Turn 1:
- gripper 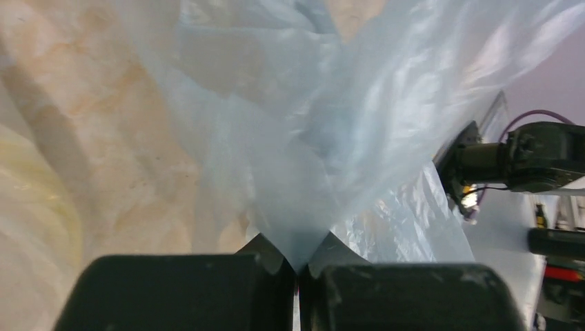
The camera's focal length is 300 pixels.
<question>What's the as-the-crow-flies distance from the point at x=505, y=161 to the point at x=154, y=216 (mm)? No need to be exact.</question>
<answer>446</answer>
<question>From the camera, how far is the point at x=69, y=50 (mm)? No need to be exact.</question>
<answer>165</answer>
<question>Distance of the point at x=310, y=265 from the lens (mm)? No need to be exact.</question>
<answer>73</answer>
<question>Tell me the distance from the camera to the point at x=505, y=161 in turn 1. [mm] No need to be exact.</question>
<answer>414</answer>
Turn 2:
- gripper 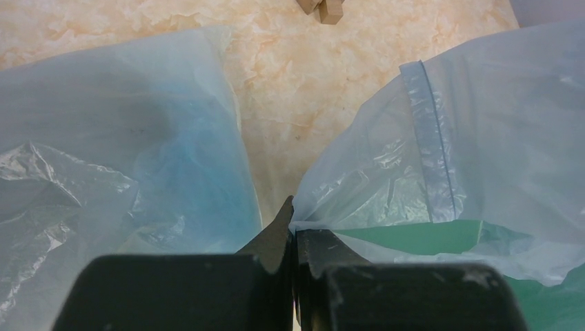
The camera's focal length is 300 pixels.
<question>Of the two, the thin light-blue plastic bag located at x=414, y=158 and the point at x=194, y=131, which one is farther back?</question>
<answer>point at x=194, y=131</answer>
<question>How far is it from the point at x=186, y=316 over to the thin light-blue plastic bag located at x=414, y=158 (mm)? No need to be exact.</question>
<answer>139</answer>
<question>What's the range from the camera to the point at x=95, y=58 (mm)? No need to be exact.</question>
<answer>226</answer>
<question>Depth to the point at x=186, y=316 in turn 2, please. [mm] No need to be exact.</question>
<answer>30</answer>
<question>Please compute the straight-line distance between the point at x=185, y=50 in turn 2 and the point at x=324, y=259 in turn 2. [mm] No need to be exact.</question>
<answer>237</answer>
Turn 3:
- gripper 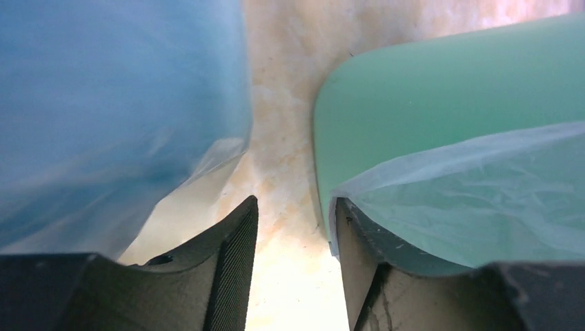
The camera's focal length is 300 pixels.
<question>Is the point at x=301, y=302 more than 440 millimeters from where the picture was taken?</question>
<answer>no</answer>
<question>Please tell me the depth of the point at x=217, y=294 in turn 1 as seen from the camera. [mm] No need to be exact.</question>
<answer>31</answer>
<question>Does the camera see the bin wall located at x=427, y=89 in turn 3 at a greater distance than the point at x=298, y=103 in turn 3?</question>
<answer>no</answer>
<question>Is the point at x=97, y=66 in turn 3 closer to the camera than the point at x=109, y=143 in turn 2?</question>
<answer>yes</answer>
